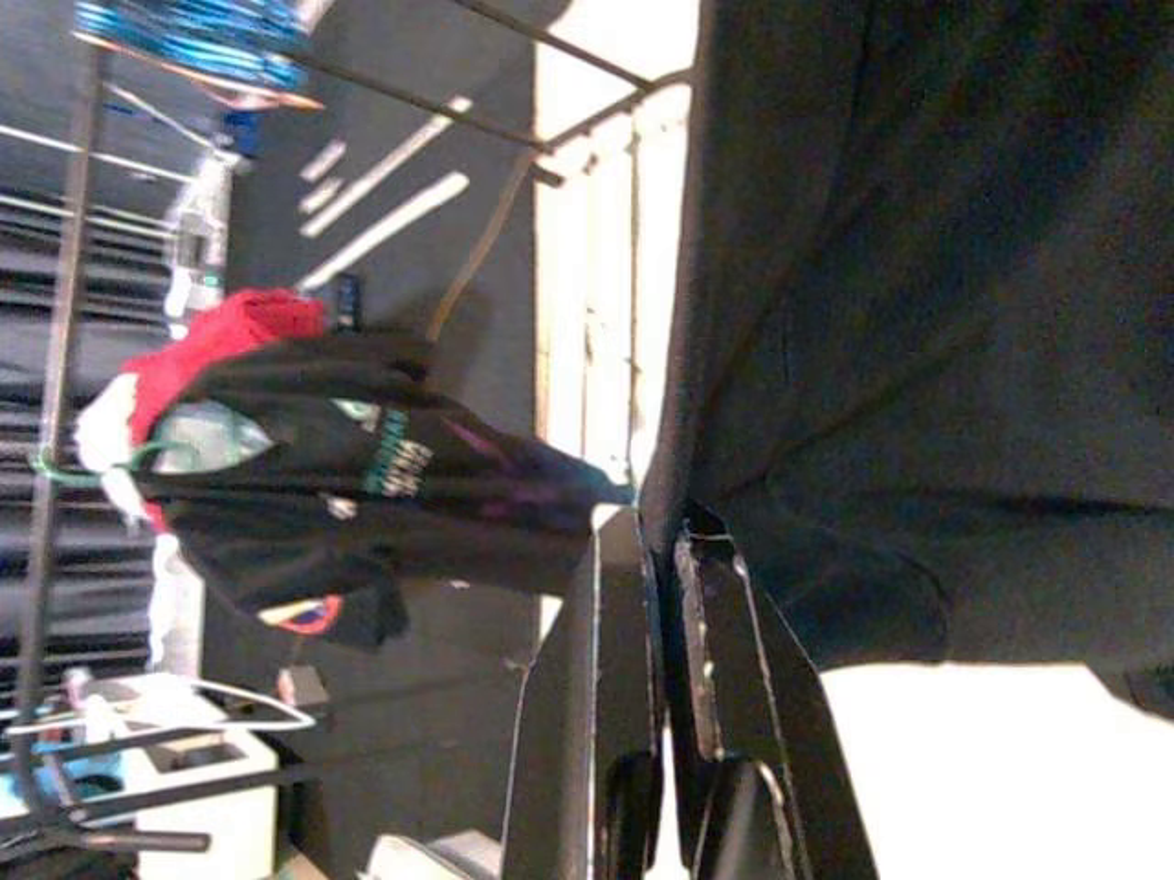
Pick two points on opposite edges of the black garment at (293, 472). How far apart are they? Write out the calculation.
Real span ~ 54.1 cm
Edge pixels: (138, 482), (568, 456)
Apparent span = sqrt((568 - 138)**2 + (482 - 456)**2) = 431 px
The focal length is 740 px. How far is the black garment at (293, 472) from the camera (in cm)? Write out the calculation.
Depth = focal length * real span / apparent span = 740 * 54.1 / 431 = 92.9 cm
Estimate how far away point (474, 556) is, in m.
0.94
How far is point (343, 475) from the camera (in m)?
0.88
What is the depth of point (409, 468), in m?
0.92
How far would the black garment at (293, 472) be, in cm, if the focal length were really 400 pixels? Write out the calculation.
Depth = focal length * real span / apparent span = 400 * 54.1 / 431 = 50.2 cm
